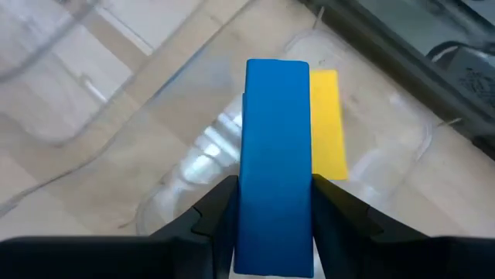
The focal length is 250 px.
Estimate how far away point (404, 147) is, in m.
0.207
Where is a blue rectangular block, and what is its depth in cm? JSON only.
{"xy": [277, 163], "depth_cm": 9.8}
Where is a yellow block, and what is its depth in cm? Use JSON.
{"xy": [327, 124], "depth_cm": 17.2}
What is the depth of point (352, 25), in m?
0.207
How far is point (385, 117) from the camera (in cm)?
20.9
